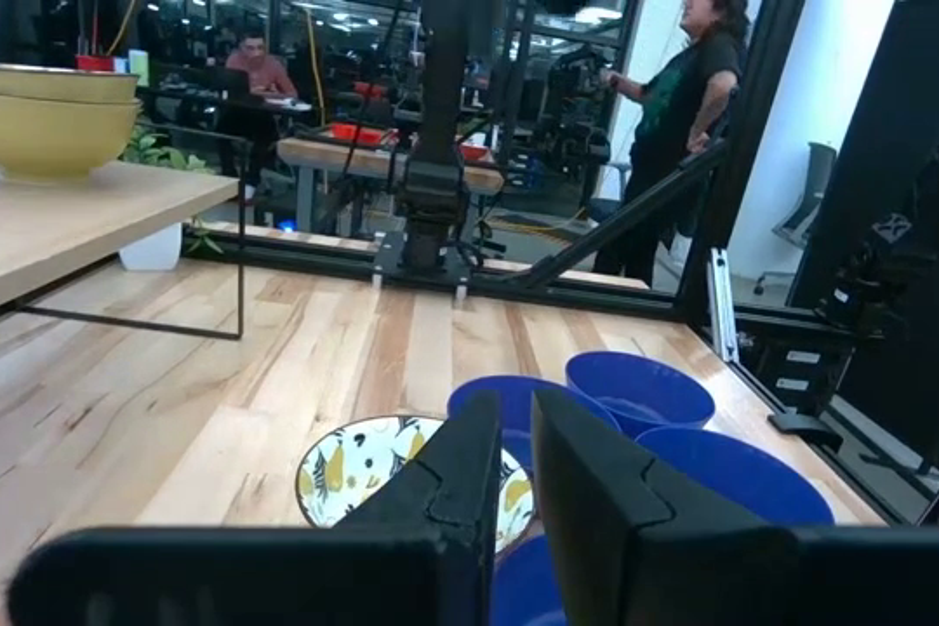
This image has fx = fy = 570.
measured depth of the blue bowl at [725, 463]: 406mm.
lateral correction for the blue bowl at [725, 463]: Right.
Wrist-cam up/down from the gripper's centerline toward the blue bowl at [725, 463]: Down.
